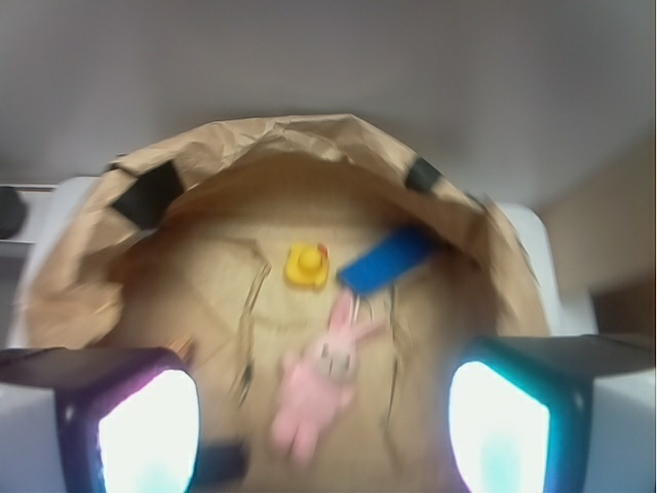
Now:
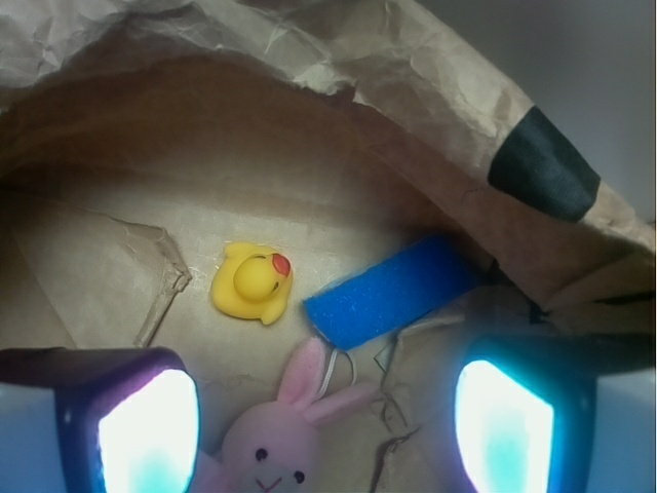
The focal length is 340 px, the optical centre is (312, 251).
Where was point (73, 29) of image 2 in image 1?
[236, 149]
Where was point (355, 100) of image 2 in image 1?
[349, 161]
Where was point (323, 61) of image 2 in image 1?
[333, 147]
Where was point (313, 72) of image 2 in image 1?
[329, 152]
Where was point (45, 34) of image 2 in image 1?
[222, 151]
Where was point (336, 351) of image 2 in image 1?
[359, 296]
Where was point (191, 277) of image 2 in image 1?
[271, 266]
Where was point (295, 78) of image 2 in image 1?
[322, 156]
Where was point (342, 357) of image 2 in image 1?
[363, 300]
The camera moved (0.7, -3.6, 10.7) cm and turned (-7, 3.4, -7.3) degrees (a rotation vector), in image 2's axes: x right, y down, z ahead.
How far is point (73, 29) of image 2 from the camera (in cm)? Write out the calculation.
In image 1: (236, 149)
Lens distortion: too large to triangulate
Depth ≈ 6.5 cm
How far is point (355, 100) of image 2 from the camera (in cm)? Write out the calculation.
In image 1: (349, 161)
Lens distortion: small
With the camera's turn undone = (349, 161) rotated by (7, -3.4, 7.3) degrees = (344, 120)
Shift in y = 120 − 100 = 20 px
Pixels from centre = 120 − 251 = -131 px
Depth = (focal length × move down − pixels from centre × move ahead) / shift = (340 × (-3.6) − (-131) × 10.7) / 20 = (-1224 − (-1401.7)) / 20 = 177.7 / 20 = 8.9 cm
